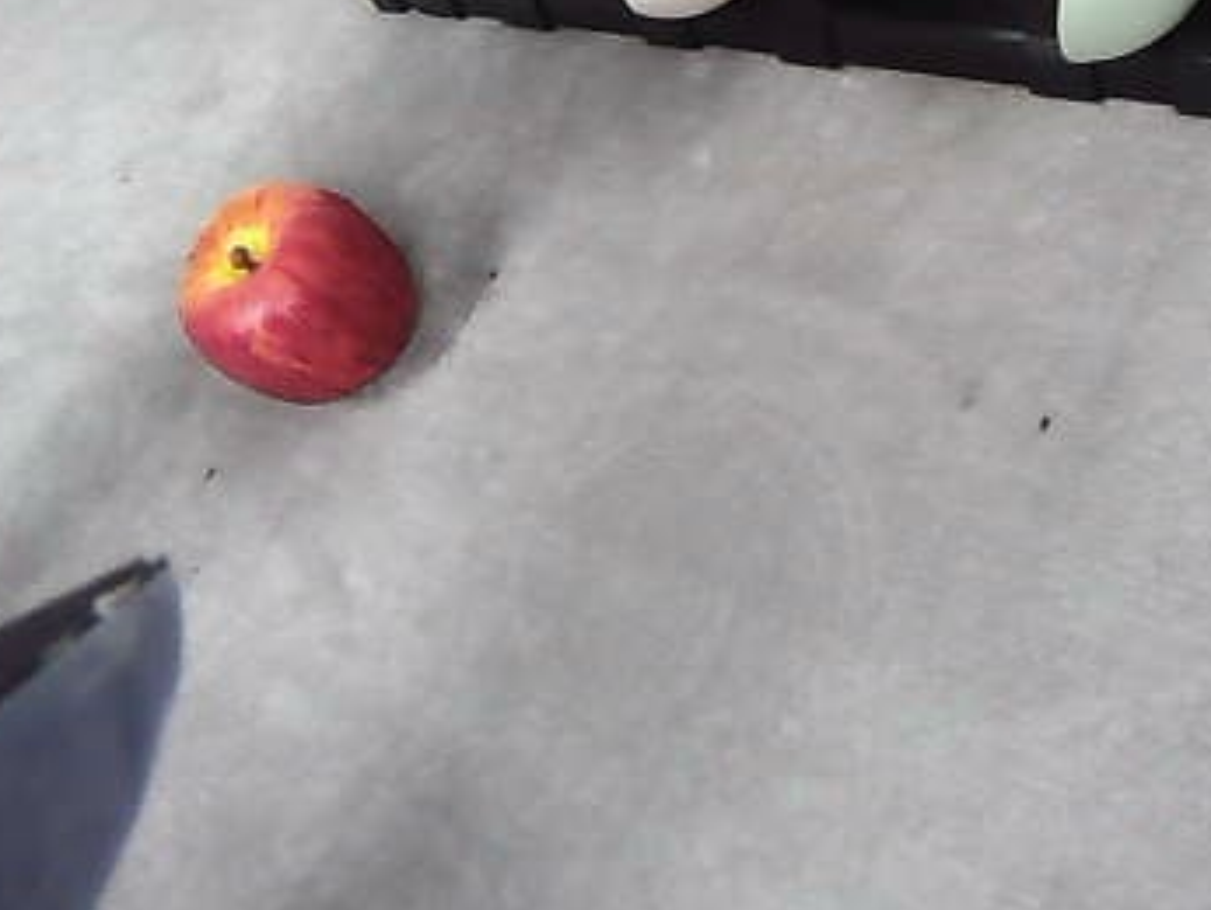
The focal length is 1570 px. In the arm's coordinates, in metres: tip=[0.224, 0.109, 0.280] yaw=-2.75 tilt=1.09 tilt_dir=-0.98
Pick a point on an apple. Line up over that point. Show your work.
Apple: pixel (299, 302)
Where the gripper would land: below the image
Offset right in the image ≈ -0.233 m
Offset up in the image ≈ 0.251 m
Image right, in the arm's axes = (cos(yaw), sin(yaw)) = (cos(-2.75), sin(-2.75)) = (-0.924, -0.382)
Image up, in the arm's axes = (-sin(yaw), cos(yaw)) = (0.382, -0.924)
Move = offset right × image right + offset up × image up = -0.233 × (-0.924, -0.382) + 0.251 × (0.382, -0.924) = (0.311, -0.143) m
New position = tip + move = (0.224, 0.109) + (0.311, -0.143) = (0.535, -0.034) m
Length of the move = √(0.311² + (-0.143)²) = 0.342 m
Already lined up (within 0.02 m)? 0.342 ≥ 0.02, so no
